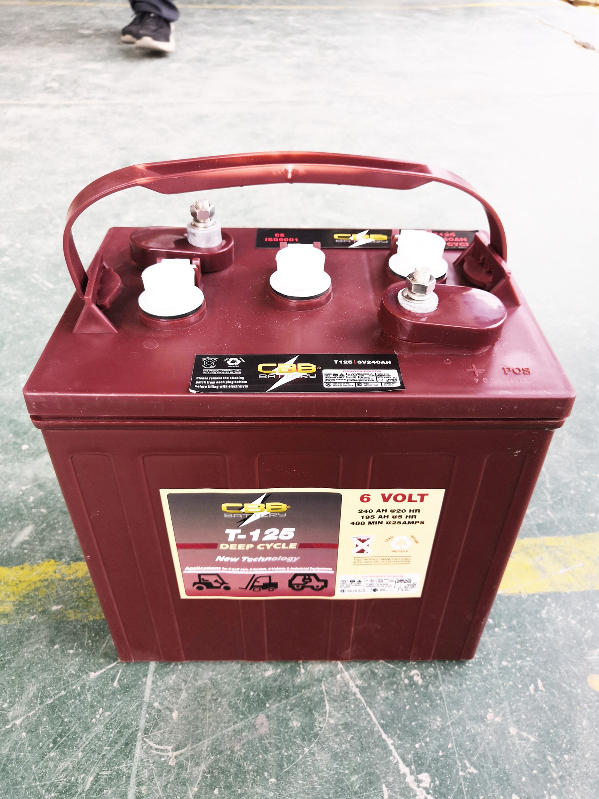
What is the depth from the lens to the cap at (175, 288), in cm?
33.7
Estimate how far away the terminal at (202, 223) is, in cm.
37.8
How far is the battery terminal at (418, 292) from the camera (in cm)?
32.1
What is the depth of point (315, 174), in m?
0.32
